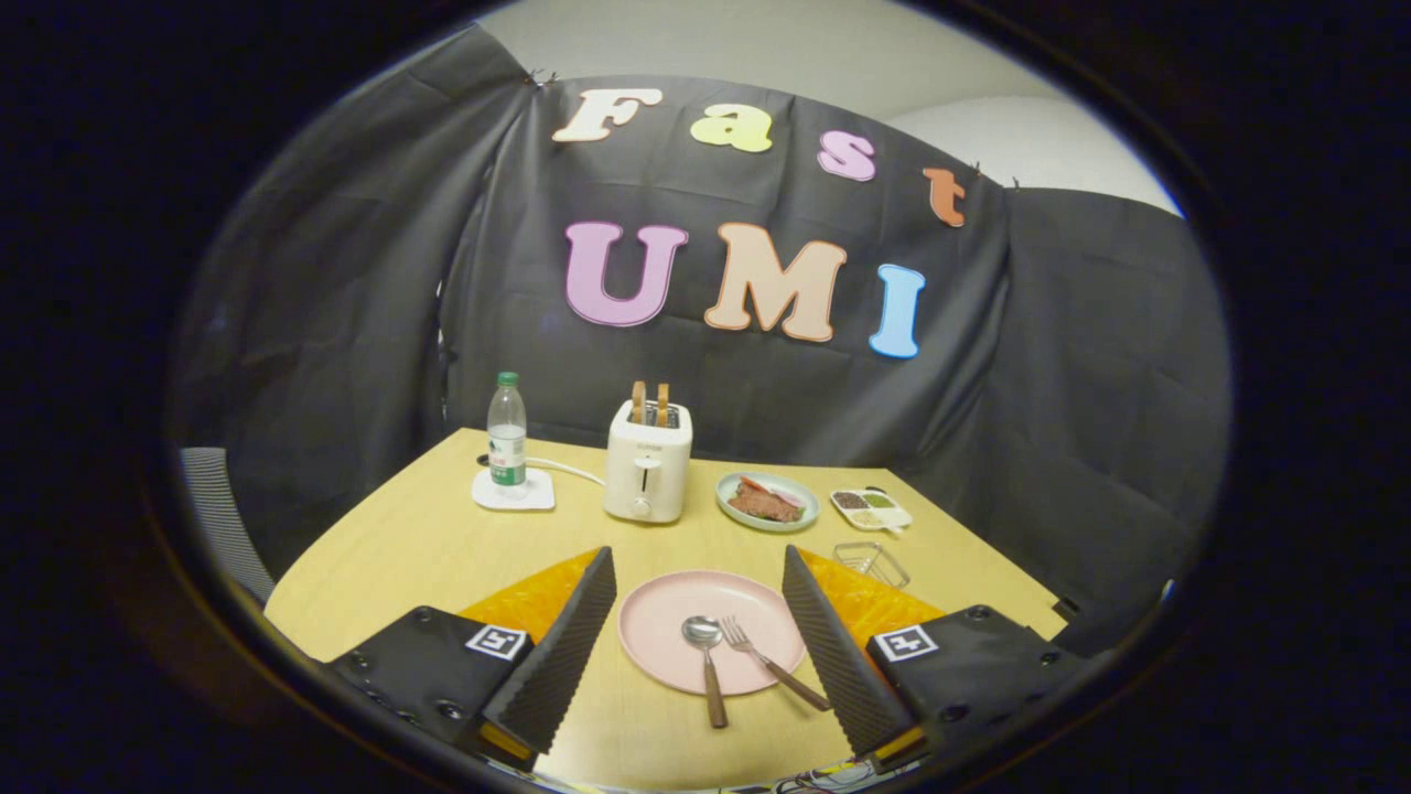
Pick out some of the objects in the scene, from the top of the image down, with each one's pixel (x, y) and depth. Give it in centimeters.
colorful letter: [944, 188], 84.0 cm
colorful letter: [753, 263], 84.8 cm
colorful letter: [586, 296], 81.9 cm
colorful letter: [894, 338], 93.7 cm
plastic bottle: [506, 422], 47.0 cm
white toaster: [647, 463], 49.0 cm
white square coaster: [537, 492], 54.1 cm
steak: [753, 502], 60.8 cm
white divided sauce dish: [865, 510], 67.3 cm
pink plate: [650, 619], 33.3 cm
metal spoon: [702, 632], 32.1 cm

